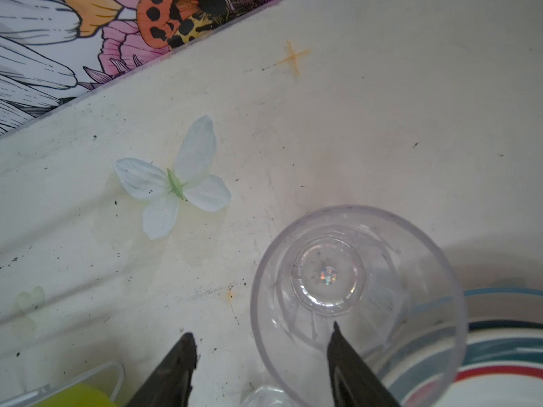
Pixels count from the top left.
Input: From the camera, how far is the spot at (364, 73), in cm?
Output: Approx. 19.5 cm
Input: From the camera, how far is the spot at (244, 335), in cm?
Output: Approx. 18.4 cm
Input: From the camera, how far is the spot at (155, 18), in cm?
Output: Approx. 21.0 cm
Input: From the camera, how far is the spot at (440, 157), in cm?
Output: Approx. 18.0 cm
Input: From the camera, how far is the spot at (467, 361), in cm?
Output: Approx. 13.3 cm
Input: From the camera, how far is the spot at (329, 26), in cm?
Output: Approx. 20.3 cm
